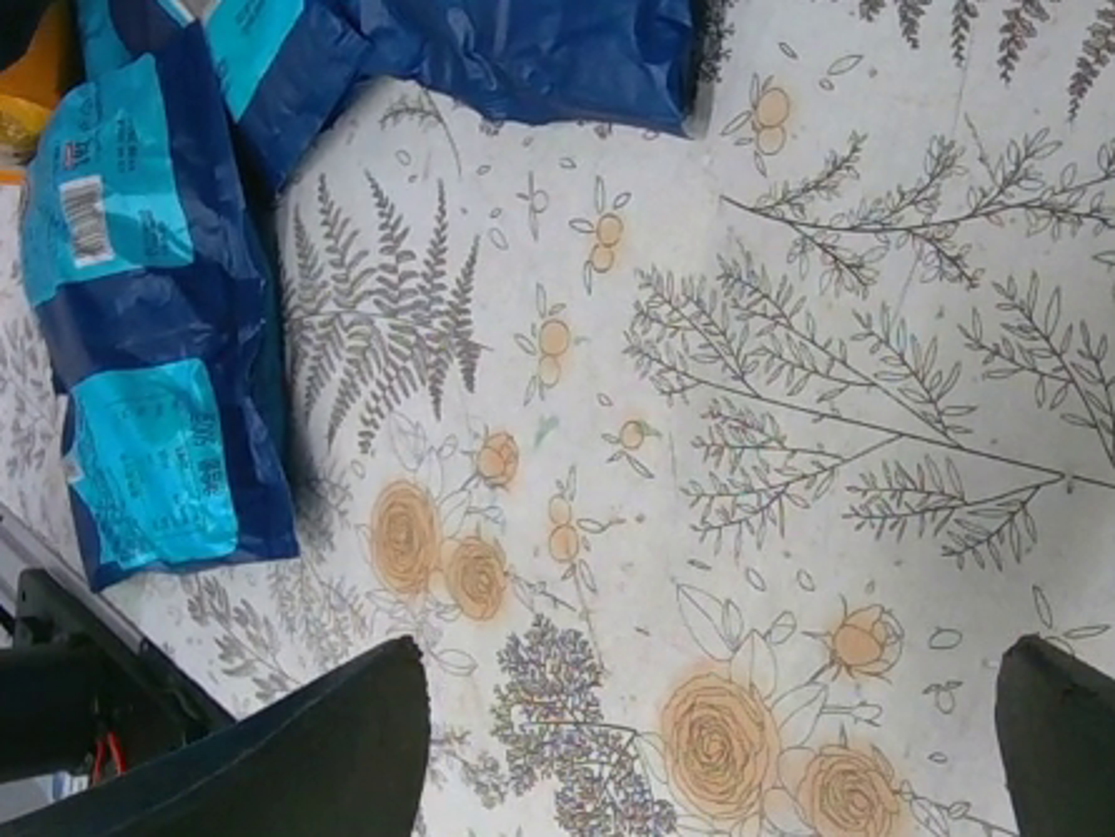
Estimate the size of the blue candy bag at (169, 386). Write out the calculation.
Actual span ≈ 18.4 cm
Edge pixels: (107, 74), (206, 565)
Span in pixels = sqrt((206 - 107)^2 + (565 - 74)^2) = 501 px
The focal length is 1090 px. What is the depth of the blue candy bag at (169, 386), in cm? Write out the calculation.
Depth = focal length * actual span / span in pixels = 1090 * 18.4 / 501 = 40.0 cm
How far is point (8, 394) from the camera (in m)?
0.601
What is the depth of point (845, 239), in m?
0.257
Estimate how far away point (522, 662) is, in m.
0.337
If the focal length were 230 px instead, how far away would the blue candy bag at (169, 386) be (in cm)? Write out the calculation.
Depth = focal length * actual span / span in pixels = 230 * 18.4 / 501 = 8.4 cm
